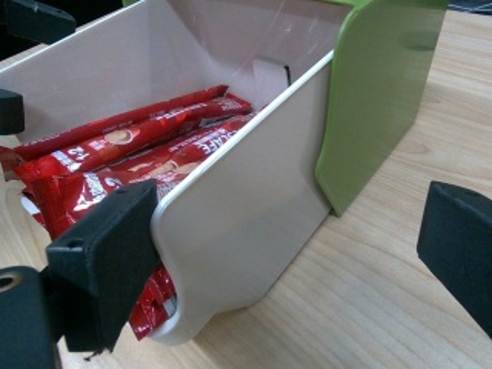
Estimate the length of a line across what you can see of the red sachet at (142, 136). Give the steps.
Actual size ≈ 13.5 cm
Opposite edges: (20, 179), (244, 101)
Apparent size = √((244 − 20)² + (179 − 101)²) = 237 px
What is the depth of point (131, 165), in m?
0.174
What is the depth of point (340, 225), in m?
0.210
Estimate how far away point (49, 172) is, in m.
0.161
